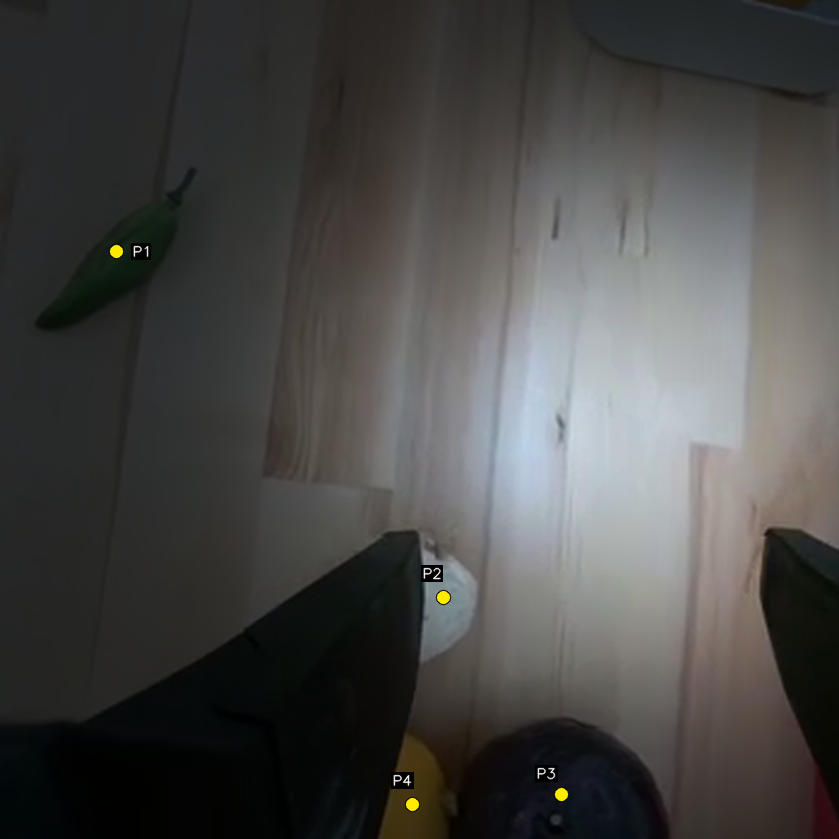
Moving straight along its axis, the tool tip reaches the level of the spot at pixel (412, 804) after 7.6 centimetres.
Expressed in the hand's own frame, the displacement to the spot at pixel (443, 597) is 3.3 centimetres to the left, 7.2 centimetres down and 10.5 centimetres forward.
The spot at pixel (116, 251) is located 20.9 centimetres from the end effector's fingertips.
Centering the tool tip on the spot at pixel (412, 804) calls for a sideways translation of 4.1 centimetres to the left.
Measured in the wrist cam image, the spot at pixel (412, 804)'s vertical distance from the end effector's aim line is 12.2 centimetres down.
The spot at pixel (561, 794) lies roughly 14.3 centimetres from the fingertips.
